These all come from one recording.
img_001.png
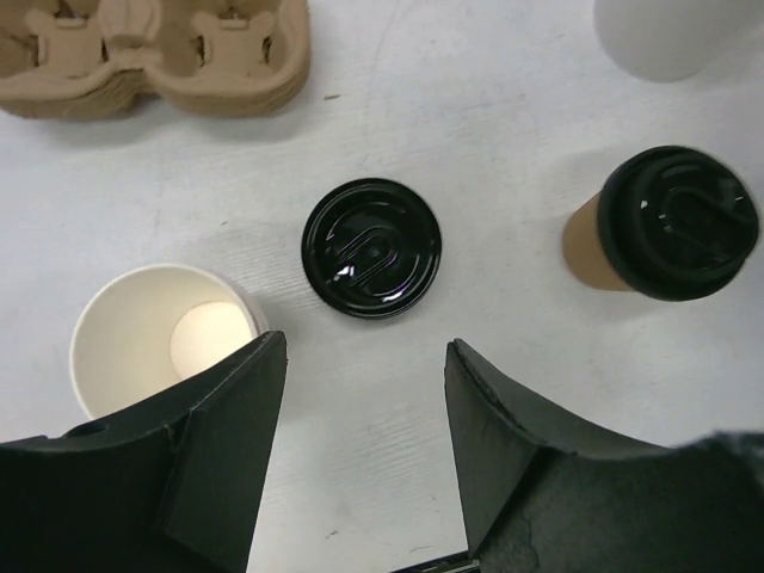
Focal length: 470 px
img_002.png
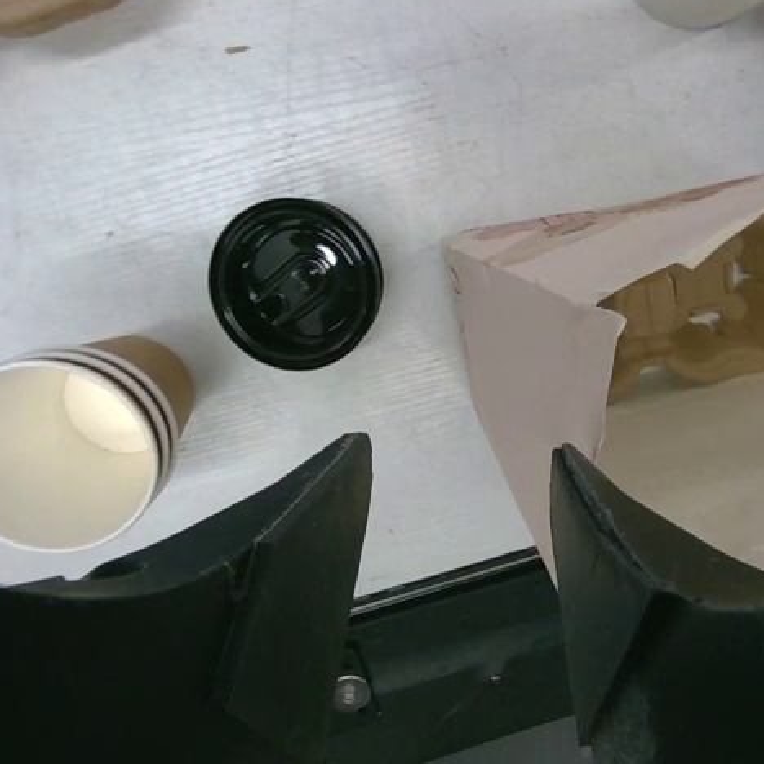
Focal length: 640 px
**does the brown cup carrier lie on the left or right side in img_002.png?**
Right.

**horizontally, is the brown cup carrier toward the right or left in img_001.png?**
Left.

